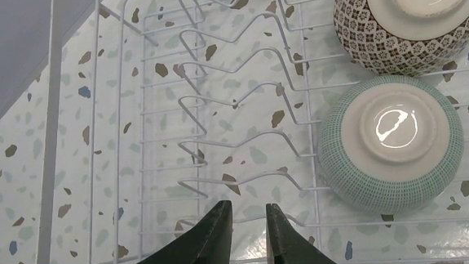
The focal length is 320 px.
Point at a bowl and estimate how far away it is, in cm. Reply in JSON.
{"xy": [392, 137], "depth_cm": 20.7}
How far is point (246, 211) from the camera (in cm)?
30.8
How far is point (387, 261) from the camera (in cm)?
27.6
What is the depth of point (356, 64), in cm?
30.2
